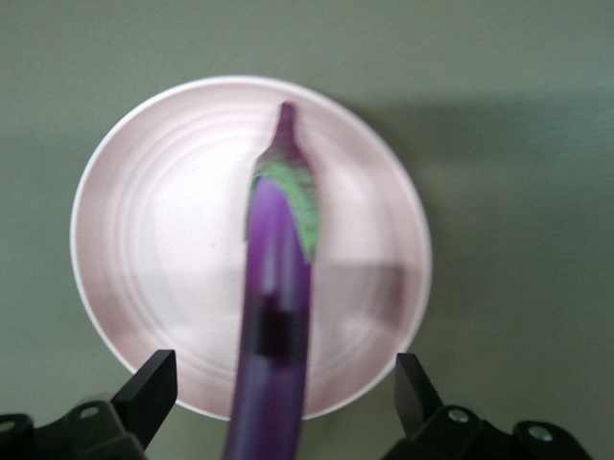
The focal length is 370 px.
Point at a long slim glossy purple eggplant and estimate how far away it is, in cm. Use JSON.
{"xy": [270, 388], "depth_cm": 18.2}
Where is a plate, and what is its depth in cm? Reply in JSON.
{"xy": [158, 244], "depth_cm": 22.4}
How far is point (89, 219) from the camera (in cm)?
20.9
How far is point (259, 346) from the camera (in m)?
0.182
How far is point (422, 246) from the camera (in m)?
0.187
